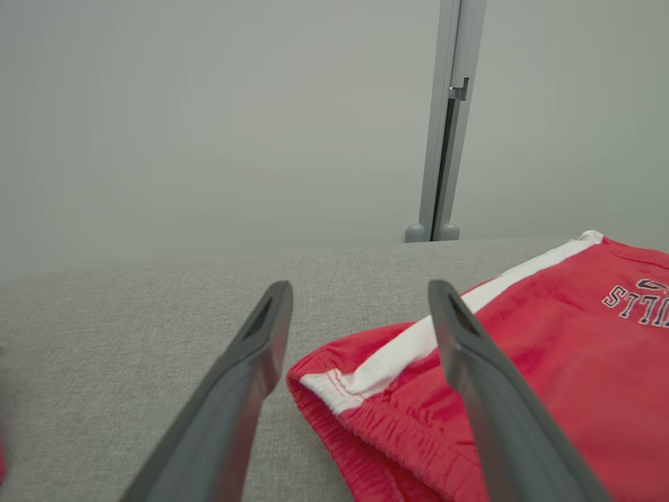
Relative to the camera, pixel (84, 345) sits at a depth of 24.1 cm.
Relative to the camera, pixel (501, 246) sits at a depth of 34.7 cm.
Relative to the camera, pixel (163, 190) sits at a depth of 63.9 cm.
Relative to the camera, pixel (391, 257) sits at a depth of 33.7 cm.
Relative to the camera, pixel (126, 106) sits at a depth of 57.1 cm.
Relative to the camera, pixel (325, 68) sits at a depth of 55.3 cm.
